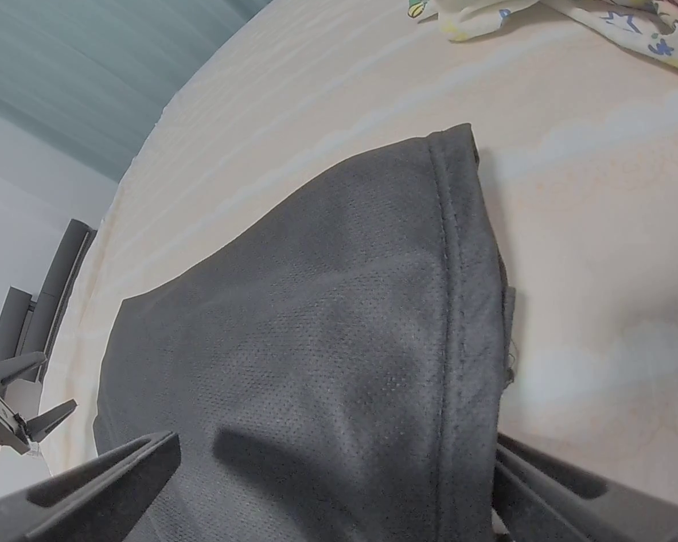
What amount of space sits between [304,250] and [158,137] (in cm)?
91.9

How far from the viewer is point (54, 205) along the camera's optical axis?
1.59 m

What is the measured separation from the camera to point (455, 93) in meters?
0.14

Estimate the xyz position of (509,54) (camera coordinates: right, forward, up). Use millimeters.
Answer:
(93, 128, 115)

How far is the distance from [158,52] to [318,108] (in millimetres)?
1647

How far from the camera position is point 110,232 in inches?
24.83

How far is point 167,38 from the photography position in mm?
1100

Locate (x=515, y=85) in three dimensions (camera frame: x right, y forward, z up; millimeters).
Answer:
(86, 120, 88)

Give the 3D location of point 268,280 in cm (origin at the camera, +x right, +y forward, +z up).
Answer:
(-3.9, 16.1, -0.5)

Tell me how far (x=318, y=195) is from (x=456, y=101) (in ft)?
0.29

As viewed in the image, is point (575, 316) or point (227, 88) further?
point (227, 88)

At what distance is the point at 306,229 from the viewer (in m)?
0.16

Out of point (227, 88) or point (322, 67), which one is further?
point (227, 88)

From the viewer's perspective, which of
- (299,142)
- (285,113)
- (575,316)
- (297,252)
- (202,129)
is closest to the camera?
(575,316)

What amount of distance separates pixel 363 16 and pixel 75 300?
810 millimetres

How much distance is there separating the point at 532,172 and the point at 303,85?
22.8 centimetres

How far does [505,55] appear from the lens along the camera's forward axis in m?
0.13

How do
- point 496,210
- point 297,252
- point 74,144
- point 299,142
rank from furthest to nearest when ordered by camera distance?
point 74,144, point 299,142, point 297,252, point 496,210

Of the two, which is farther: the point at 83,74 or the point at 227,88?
the point at 83,74

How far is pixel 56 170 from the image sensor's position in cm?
158.5

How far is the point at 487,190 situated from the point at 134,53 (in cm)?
187.6

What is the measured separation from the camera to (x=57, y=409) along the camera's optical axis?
0.796 feet

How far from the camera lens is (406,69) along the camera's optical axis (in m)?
0.17
